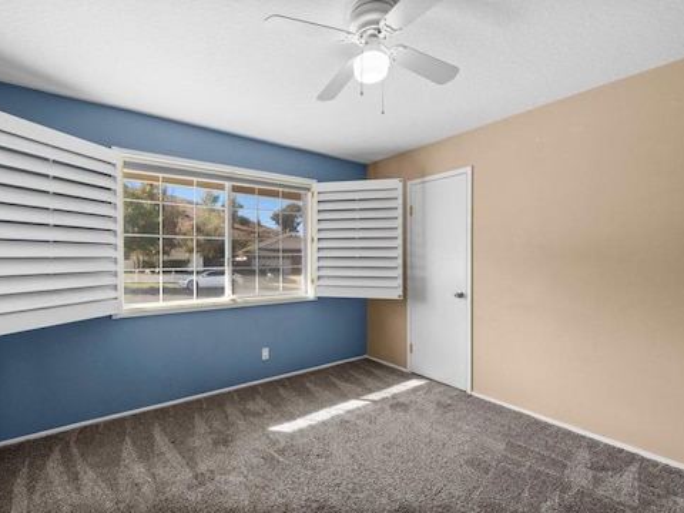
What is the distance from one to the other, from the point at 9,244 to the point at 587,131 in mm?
3551

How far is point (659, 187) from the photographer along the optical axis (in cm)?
221

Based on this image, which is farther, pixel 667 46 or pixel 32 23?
pixel 667 46

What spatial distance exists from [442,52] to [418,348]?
2.66 m

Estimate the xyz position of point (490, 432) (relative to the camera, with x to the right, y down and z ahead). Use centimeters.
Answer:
(102, 123, 247)

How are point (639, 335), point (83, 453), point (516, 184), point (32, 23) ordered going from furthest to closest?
1. point (516, 184)
2. point (639, 335)
3. point (83, 453)
4. point (32, 23)

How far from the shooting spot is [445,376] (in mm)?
3330

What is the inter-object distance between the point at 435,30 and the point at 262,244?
2.26m

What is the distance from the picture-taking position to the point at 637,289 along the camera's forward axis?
7.53ft

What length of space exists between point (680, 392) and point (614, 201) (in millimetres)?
1166

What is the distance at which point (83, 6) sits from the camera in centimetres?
137

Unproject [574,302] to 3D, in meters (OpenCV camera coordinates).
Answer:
(1.60, 0.33, 2.55)

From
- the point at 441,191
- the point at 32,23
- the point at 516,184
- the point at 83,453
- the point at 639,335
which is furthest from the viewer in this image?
the point at 441,191

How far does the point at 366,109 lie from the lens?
8.46 ft

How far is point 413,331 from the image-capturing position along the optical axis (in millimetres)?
3610

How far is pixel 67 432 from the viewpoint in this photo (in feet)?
6.89

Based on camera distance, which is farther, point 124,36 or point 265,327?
point 265,327

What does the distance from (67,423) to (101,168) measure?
178cm

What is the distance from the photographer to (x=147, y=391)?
2.48 metres

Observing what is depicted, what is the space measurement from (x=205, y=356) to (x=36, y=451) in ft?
3.94

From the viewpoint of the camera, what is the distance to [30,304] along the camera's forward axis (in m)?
1.63

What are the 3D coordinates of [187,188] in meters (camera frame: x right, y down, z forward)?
(-1.35, -0.59, 2.77)
